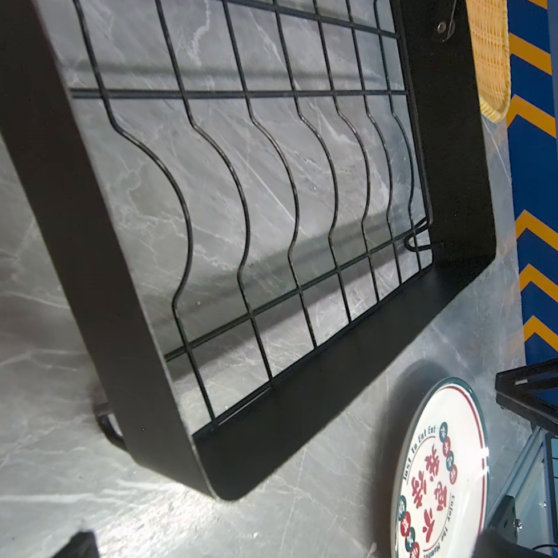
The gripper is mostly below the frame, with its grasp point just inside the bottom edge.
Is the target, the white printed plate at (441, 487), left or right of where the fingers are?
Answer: right
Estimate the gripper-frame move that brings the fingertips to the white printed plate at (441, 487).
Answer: 14.9 cm right, 20.9 cm down, 21.2 cm forward
